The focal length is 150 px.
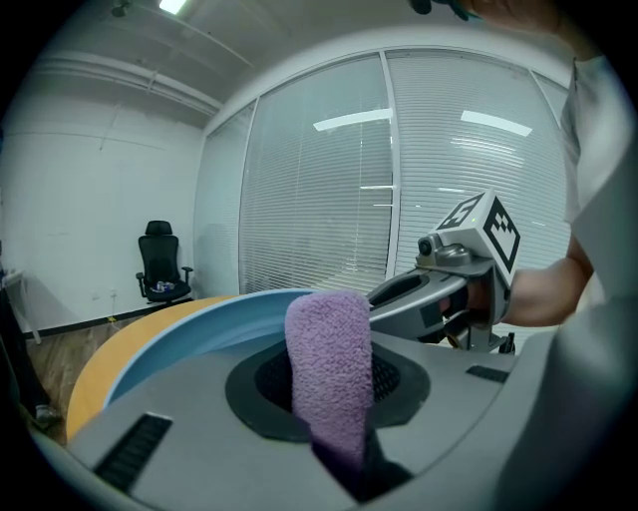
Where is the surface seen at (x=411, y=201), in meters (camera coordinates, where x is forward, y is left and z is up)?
(0.616, -0.405, 0.247)

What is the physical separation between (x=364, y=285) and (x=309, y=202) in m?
0.553

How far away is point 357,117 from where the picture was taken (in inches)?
26.30

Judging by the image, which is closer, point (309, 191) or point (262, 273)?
point (309, 191)

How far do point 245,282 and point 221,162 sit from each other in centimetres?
126.4

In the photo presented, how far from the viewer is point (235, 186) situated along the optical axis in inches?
44.30

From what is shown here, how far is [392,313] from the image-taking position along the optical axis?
109mm

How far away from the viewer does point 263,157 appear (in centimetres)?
98.0

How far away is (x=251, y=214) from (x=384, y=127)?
103.3 centimetres

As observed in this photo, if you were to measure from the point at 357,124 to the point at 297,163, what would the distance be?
42.4 centimetres

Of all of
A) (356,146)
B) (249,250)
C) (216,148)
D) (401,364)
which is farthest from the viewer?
(216,148)

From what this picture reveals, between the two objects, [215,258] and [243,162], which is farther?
[215,258]

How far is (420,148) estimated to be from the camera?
1.853ft

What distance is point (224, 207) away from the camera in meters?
1.218

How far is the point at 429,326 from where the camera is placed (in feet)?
0.321

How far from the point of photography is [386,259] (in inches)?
26.95

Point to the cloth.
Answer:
(328, 360)

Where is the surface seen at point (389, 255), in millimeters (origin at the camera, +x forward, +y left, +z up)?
(662, -304, -6)
